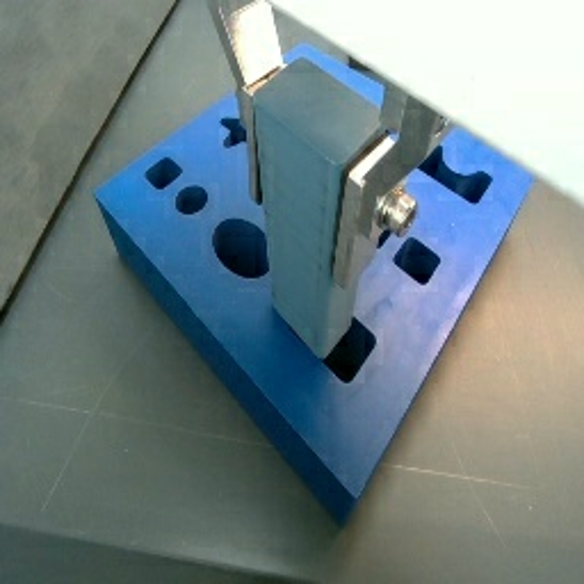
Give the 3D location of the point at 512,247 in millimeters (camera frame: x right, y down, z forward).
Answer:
(188, -29, 294)

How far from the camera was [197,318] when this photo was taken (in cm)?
20.6

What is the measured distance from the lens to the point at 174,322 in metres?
0.262

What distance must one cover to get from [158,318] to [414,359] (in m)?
0.179

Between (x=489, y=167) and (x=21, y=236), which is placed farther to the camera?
(x=21, y=236)

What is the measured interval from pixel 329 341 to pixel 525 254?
21.2cm

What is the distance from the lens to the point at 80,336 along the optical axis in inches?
10.16

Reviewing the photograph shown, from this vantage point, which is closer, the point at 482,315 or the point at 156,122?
the point at 482,315

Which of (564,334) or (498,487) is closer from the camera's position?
(498,487)

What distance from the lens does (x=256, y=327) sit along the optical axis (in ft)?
0.657

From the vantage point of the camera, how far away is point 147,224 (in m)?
0.238

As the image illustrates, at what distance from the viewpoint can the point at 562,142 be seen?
6.3 centimetres

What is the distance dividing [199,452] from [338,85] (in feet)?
0.571

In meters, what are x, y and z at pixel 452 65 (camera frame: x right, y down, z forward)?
(0.034, -0.035, 0.071)

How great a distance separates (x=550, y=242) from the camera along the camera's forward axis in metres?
0.296

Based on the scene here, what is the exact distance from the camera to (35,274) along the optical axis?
28.5 centimetres

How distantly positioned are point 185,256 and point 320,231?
12.0 centimetres

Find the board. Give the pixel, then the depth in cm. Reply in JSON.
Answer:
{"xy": [206, 286], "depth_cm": 21.4}
